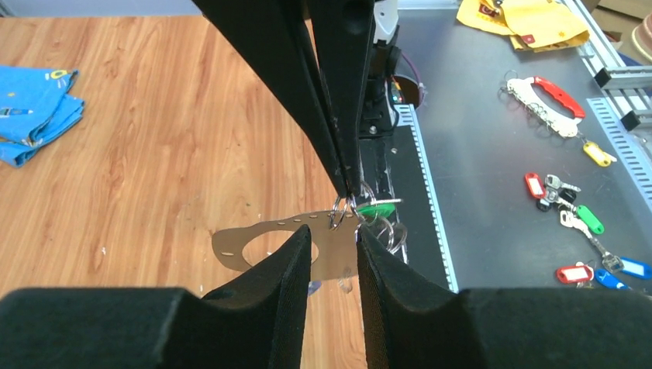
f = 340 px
### In three-dimensional space, how far apart are point x=584, y=270 and point x=221, y=63, in cm? No need to be exact.
70

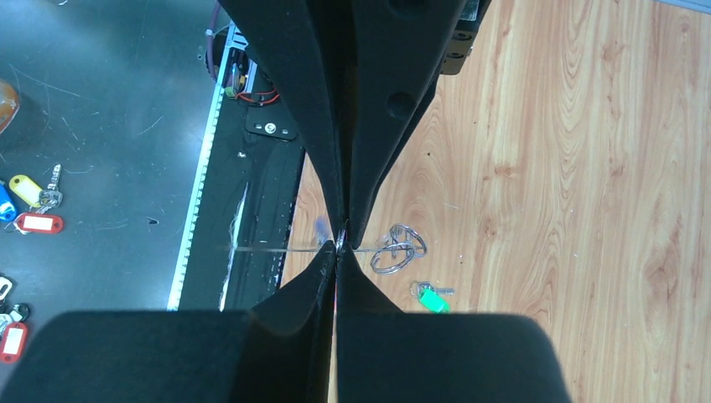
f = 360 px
### In three-dimensional space, how far apart are point x=408, y=197 and point x=153, y=112, in cm? No need to be exact.
36

